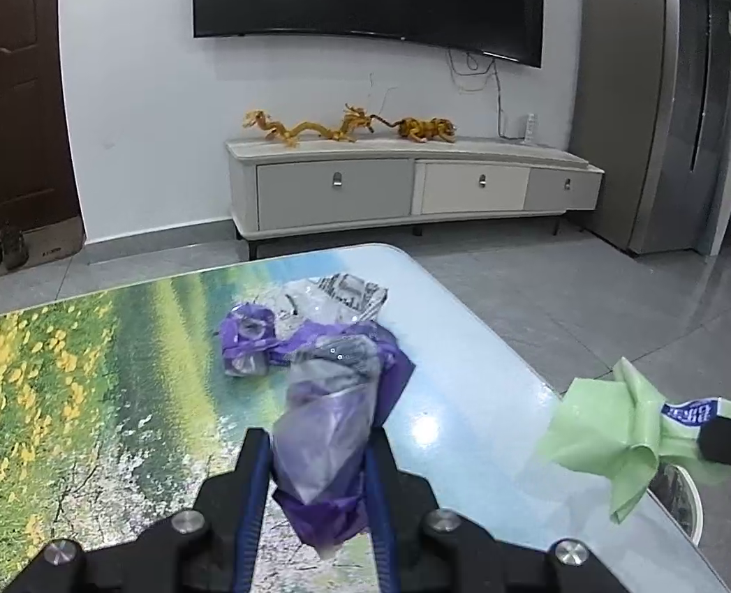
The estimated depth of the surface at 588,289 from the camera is 1.58 m.
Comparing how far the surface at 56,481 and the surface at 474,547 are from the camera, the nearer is the surface at 474,547.
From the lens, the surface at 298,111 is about 1.55 m away.
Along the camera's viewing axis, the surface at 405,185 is 1.57 m out.
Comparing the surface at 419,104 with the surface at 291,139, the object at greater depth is the surface at 419,104.
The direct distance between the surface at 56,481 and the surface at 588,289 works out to 1.77 m.
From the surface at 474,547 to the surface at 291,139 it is 1.49 m.
